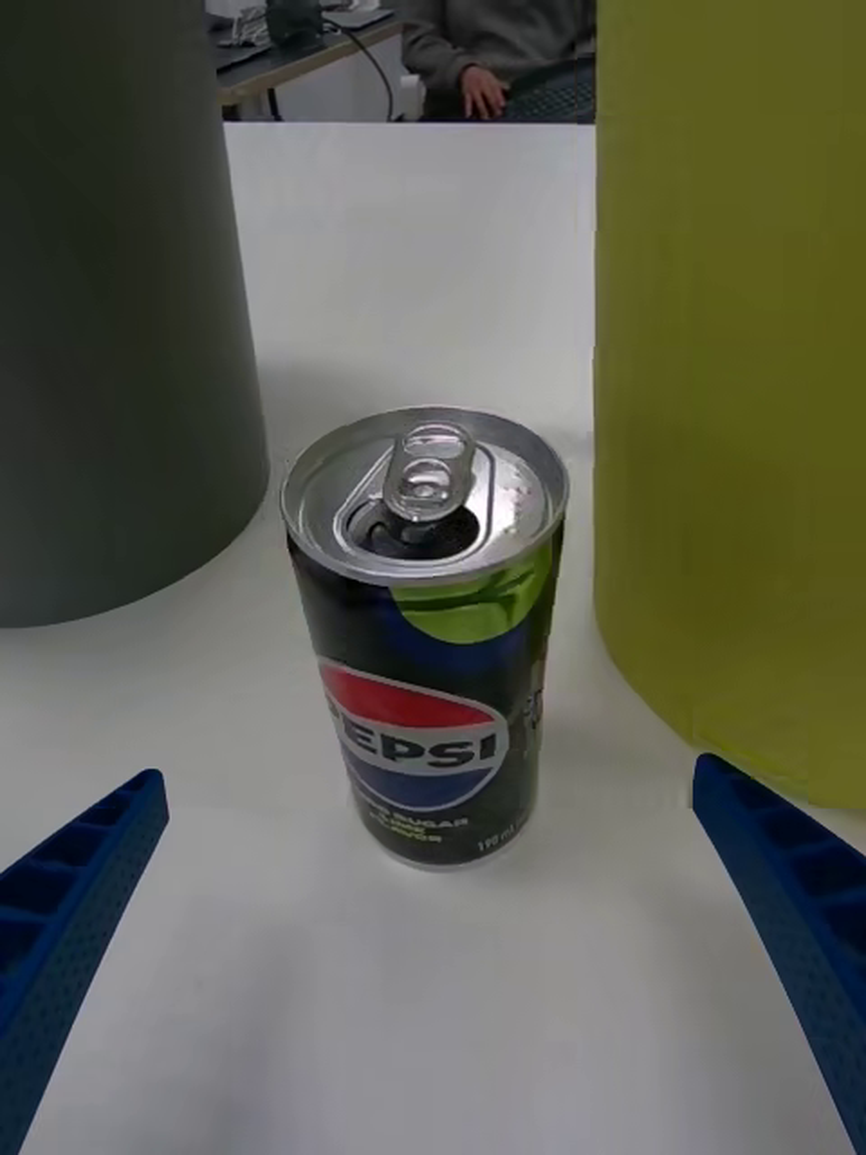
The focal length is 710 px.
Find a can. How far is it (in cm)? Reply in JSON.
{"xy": [428, 632], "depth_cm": 11.9}
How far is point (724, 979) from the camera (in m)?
0.158
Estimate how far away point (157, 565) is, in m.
0.259
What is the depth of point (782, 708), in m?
0.168
